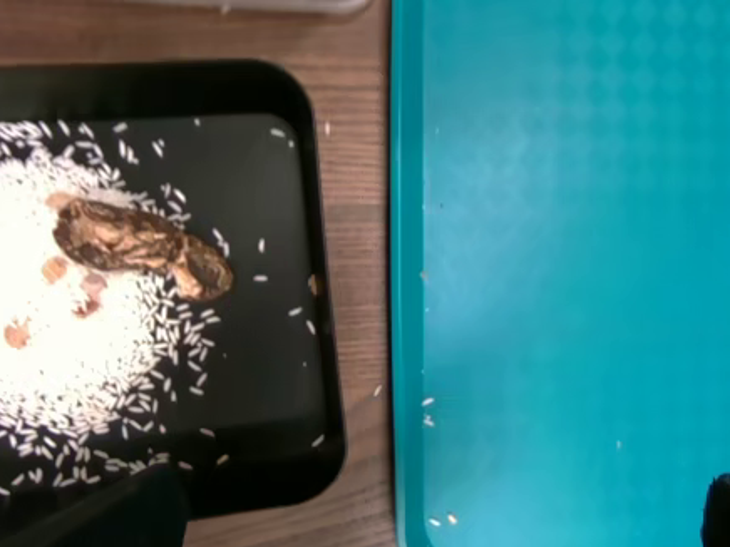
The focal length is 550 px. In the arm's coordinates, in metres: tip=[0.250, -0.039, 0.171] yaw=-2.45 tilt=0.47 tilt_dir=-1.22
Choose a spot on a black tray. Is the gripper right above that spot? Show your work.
Black tray: pixel (213, 102)
Going straight down, the gripper lands at: (385, 362)
Offset right in the image: about -0.081 m
Offset up in the image: about 0.120 m
Image right, in the arm's axes = (cos(yaw), sin(yaw)) = (cos(-2.45), sin(-2.45)) = (-0.770, -0.638)
Image up, in the arm's axes = (-sin(yaw), cos(yaw)) = (0.638, -0.770)
Move = offset right * image right + offset up * image up = -0.081 * (-0.770, -0.638) + 0.120 * (0.638, -0.770) = (0.139, -0.041) m
New position = tip + move = (0.250, -0.039) + (0.139, -0.041) = (0.389, -0.080) m
Length of the move = sqrt(0.139^2 + (-0.041)^2) = 0.145 m
Lined up (within 0.02 m)? 0.145 >= 0.02, so no
